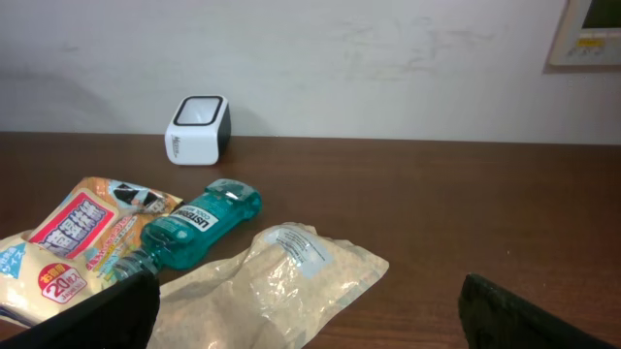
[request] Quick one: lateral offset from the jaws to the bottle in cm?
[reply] left 13.3
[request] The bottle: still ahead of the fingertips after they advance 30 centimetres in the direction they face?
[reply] no
